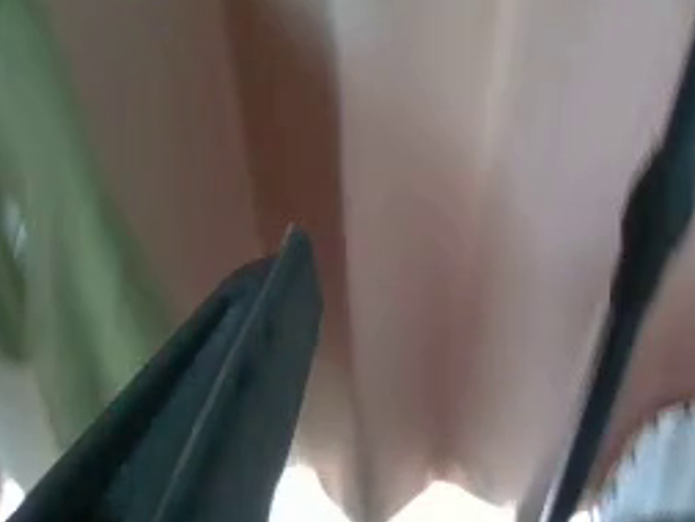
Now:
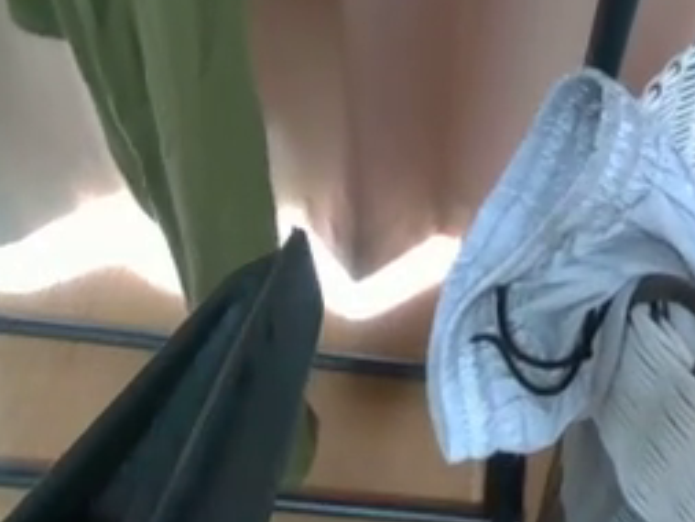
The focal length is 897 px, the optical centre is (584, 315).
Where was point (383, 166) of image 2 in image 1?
[386, 444]
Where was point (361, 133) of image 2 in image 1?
[367, 424]
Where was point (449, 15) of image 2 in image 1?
[446, 346]
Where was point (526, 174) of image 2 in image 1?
out of view
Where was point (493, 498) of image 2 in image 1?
out of view
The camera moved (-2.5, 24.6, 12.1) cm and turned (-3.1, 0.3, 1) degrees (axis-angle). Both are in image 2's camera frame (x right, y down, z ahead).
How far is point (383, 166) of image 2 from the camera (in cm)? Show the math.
Match in image 1: (386, 444)
Lens distortion: small
Without the rotation = (386, 444) rotated by (3.1, -0.3, -1) degrees = (384, 398)
Disparity in y = 398 - 166 = 232 px
Pixels from centre = 398 - 315 = 83 px
Depth = (focal length × move down - pixels from centre × move ahead) / disparity = (897 × 24.6 - 83 × 12.1) / 232 = (22066.2 - 1004.3) / 232 = 21061.9 / 232 = 90.8 cm
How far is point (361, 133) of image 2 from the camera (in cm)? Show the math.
Match in image 1: (367, 424)
Lens distortion: small
Without the rotation = (367, 424) rotated by (3.1, -0.3, -1) degrees = (365, 379)
Disparity in y = 379 - 133 = 246 px
Pixels from centre = 379 - 315 = 64 px
Depth = (focal length × move down - pixels from centre × move ahead) / disparity = (897 × 24.6 - 64 × 12.1) / 246 = (22066.2 - 774.4) / 246 = 21291.8 / 246 = 86.6 cm
